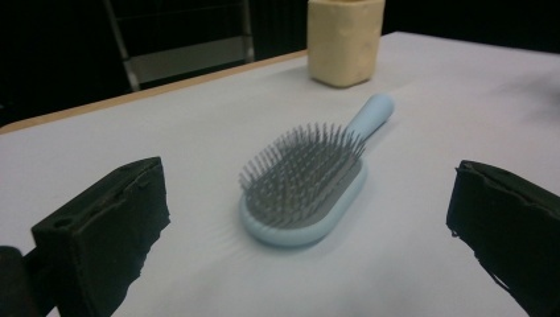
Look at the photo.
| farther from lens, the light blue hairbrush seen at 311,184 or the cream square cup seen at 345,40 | the cream square cup |
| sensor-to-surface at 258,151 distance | 29 centimeters |
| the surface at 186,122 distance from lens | 35 centimeters |
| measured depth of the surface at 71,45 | 136 centimeters |
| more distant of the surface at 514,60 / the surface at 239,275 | the surface at 514,60 |
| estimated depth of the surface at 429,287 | 16 centimeters |
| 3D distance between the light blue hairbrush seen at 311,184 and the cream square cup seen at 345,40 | 26 centimeters |
